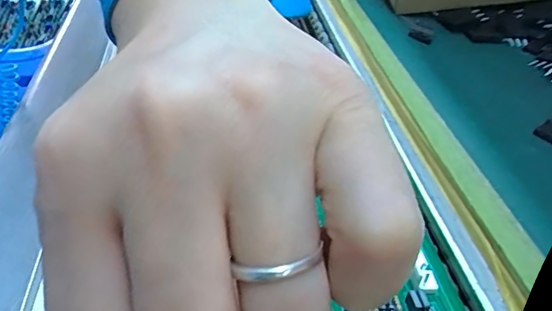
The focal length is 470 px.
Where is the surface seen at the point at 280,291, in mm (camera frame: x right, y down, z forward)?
(1, 23, 80)

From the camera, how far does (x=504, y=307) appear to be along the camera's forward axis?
159 mm

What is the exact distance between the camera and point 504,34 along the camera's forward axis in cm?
33.2

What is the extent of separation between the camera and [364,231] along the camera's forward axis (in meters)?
0.077

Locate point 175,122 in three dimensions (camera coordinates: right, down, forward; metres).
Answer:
(-0.017, -0.006, 0.080)

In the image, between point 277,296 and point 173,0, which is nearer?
point 277,296

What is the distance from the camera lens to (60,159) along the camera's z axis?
8.3cm

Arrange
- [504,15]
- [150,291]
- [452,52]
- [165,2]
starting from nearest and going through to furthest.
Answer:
1. [150,291]
2. [165,2]
3. [452,52]
4. [504,15]

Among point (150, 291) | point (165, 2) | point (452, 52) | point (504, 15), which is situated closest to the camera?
point (150, 291)

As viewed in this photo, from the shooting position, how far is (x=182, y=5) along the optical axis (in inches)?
5.31

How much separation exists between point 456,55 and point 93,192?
283 mm

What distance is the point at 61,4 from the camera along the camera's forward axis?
740 millimetres

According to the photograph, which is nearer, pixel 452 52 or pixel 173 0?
pixel 173 0

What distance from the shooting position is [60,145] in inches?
3.26

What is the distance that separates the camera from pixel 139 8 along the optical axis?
0.441 feet

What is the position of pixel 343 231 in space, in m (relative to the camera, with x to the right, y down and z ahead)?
(0.011, 0.013, 0.079)

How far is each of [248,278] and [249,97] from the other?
0.106 feet

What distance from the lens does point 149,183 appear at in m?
0.080

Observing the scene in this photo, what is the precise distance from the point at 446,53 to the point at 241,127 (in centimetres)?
26.2

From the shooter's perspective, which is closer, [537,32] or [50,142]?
[50,142]

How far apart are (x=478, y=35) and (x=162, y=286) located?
0.320 meters

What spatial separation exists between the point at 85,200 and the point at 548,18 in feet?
1.171
